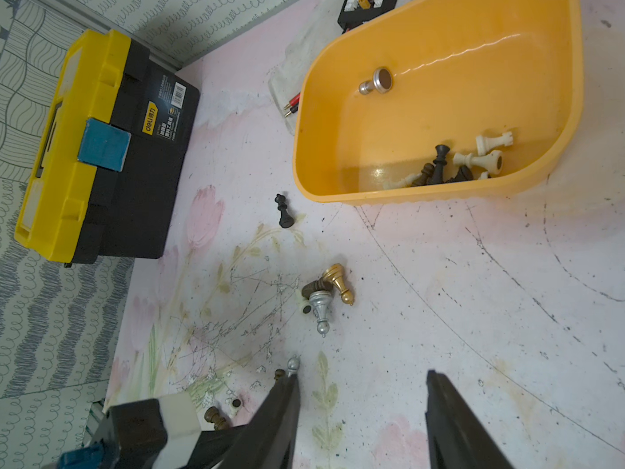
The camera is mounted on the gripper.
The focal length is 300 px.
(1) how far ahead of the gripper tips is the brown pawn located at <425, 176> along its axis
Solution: 0.208 m
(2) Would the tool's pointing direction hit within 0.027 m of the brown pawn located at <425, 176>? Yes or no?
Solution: No
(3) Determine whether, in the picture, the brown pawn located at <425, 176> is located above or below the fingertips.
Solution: Above
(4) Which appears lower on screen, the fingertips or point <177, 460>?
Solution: Point <177, 460>
